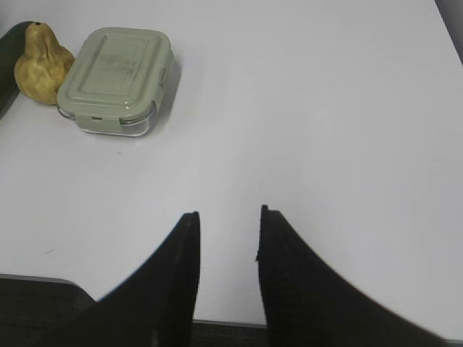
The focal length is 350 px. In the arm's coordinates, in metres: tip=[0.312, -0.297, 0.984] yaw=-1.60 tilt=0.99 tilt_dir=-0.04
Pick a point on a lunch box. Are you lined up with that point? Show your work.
Lunch box: pixel (116, 79)
Where the gripper would land, going straight down: (218, 326)
Offset right in the image ≈ -0.112 m
Offset up in the image ≈ 0.236 m
Image right, in the arm's axes = (cos(yaw), sin(yaw)) = (cos(-1.60), sin(-1.60)) = (-0.029, -1.000)
Image up, in the arm's axes = (-sin(yaw), cos(yaw)) = (1.000, -0.029)
Move = offset right * image right + offset up * image up = -0.112 * (-0.029, -1.000) + 0.236 * (1.000, -0.029) = (0.239, 0.105) m
Target = tip + move = (0.312, -0.297) + (0.239, 0.105) = (0.551, -0.192) m
Length of the move = sqrt(0.239^2 + 0.105^2) = 0.261 m
Lined up (within 0.02 m)? 0.261 >= 0.02, so no
